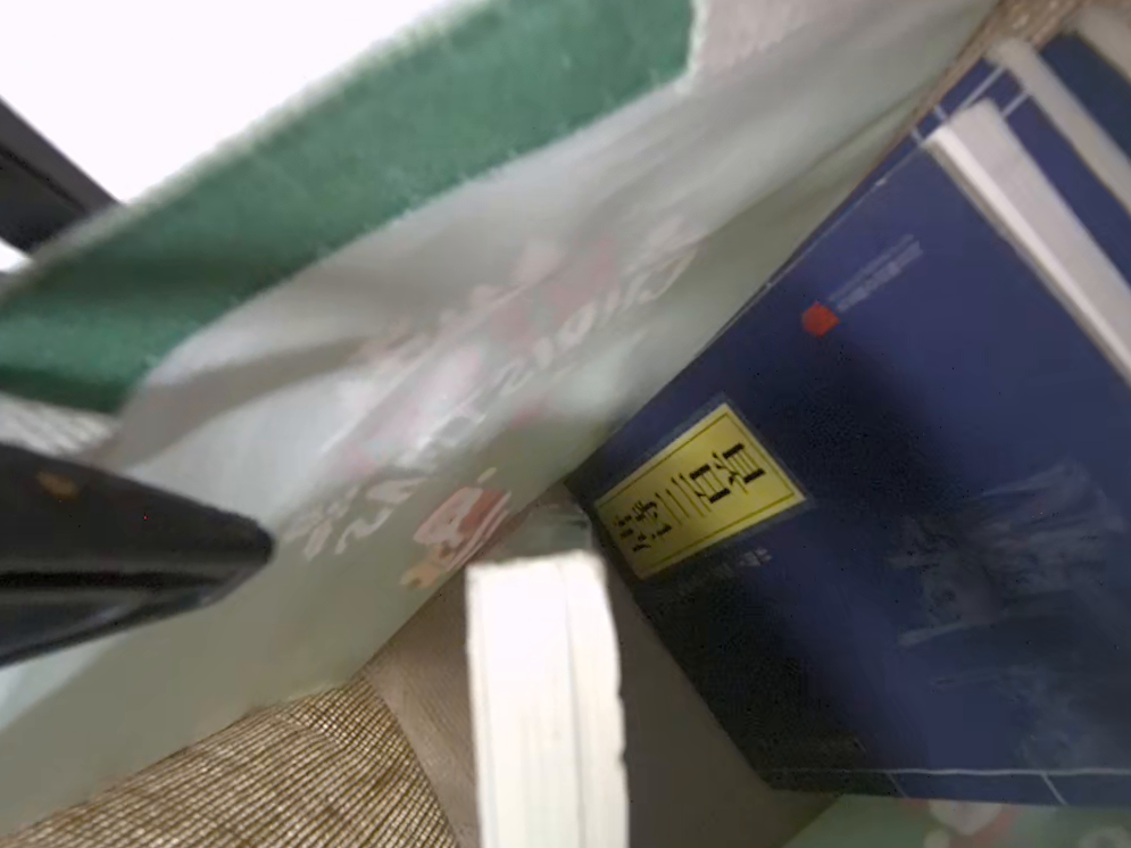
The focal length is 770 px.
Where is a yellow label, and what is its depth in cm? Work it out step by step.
Position in the image: (710, 488)
Endpoints: (659, 452), (723, 540)
Span in pixels = √((723 - 659)² + (540 - 452)²) = 109 px
Physical span ≈ 3.0 cm
Distance = focal length · physical span / span in pixels = 770 · 3.0 / 109 = 21.2 cm
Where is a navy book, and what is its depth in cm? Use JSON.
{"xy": [967, 555], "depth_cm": 16.5}
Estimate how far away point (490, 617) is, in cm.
7.6
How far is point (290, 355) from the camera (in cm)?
8.7
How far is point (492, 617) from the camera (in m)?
0.076
